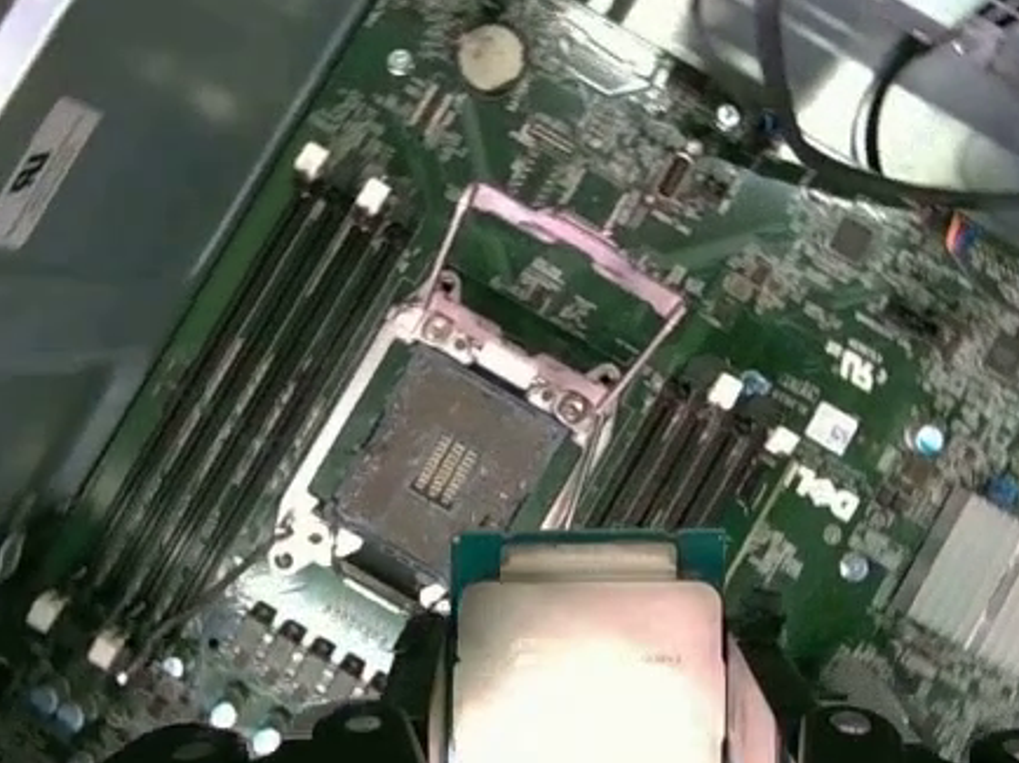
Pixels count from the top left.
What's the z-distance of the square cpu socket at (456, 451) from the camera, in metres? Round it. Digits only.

0.28

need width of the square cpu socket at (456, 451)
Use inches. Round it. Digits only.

2

